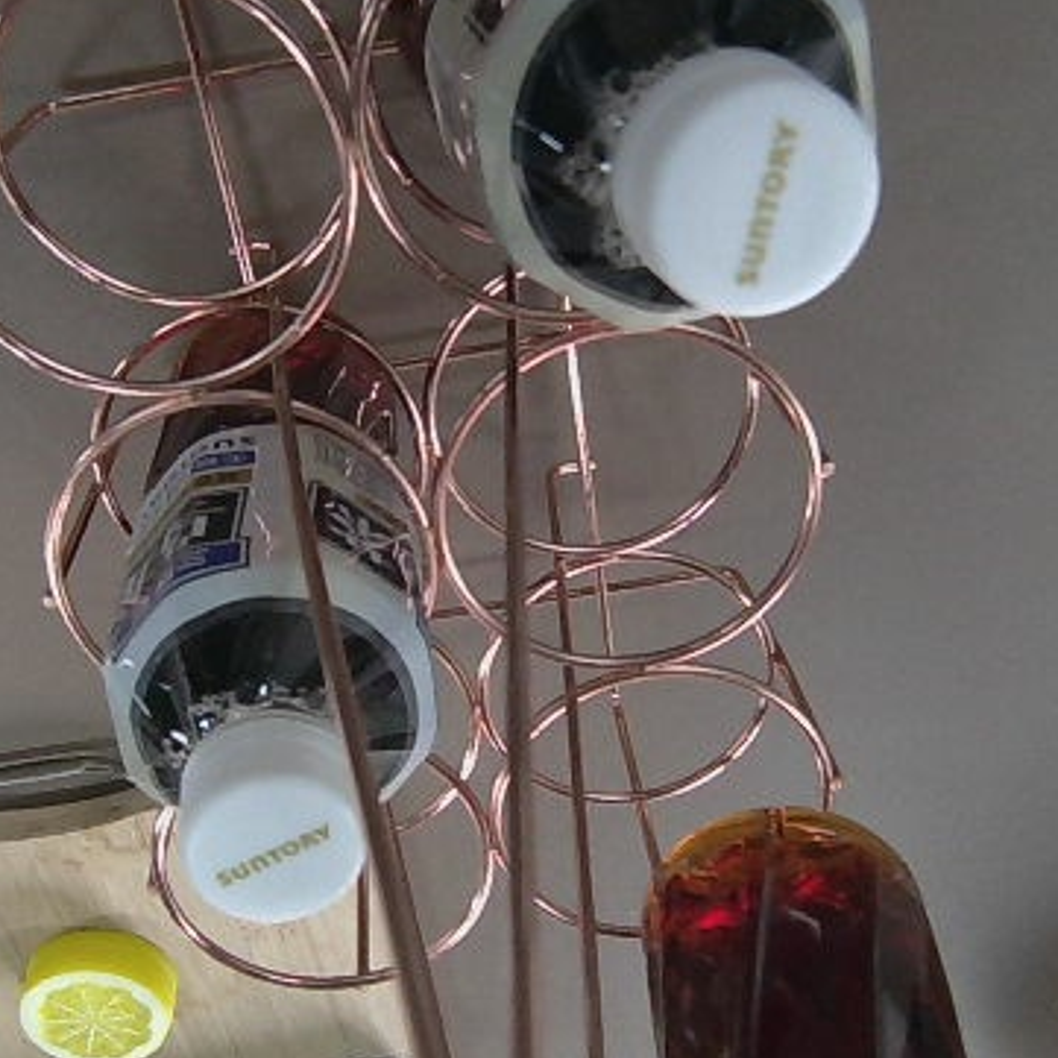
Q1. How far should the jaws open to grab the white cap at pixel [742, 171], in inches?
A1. 1.4 inches

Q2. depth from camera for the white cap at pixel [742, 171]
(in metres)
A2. 0.173 metres

